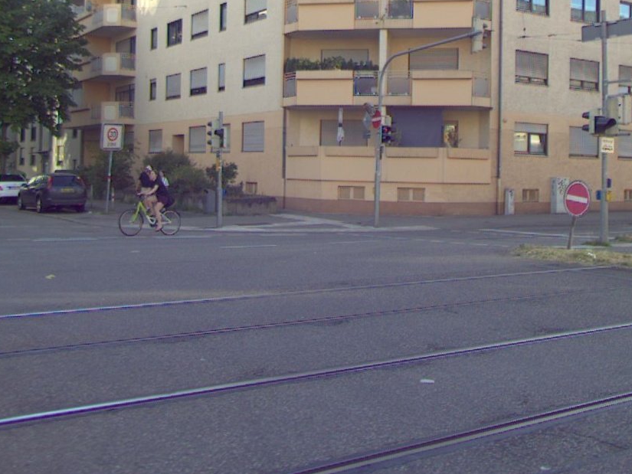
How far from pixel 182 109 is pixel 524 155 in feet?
57.1

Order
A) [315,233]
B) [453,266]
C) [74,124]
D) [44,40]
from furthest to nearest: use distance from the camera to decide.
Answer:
[74,124]
[44,40]
[315,233]
[453,266]

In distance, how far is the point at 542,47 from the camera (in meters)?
30.5

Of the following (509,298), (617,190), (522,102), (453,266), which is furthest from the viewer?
(617,190)

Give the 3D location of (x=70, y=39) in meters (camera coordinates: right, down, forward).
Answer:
(-13.02, -10.02, 38.94)

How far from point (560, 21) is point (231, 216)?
16.4m

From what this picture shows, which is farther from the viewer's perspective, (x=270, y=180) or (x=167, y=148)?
(x=167, y=148)

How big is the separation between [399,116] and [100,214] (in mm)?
11356

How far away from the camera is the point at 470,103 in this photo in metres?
29.3

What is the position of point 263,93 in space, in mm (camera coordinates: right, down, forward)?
(-2235, -5889, 31597)

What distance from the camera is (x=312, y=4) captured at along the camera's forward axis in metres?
28.0

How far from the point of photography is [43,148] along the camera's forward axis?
59.1 meters

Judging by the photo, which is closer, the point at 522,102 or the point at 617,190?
the point at 522,102

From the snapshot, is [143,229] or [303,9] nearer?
[143,229]

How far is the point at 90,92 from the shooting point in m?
47.0

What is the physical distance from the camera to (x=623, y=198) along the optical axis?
34.0 metres

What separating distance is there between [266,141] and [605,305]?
959 inches

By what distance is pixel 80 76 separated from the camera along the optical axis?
4653cm

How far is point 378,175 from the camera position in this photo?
28205mm

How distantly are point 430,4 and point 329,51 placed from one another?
4850mm

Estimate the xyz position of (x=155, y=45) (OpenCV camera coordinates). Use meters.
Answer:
(-8.91, -10.17, 40.77)

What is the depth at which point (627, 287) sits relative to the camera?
30.9 ft

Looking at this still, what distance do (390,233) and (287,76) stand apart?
1194 centimetres
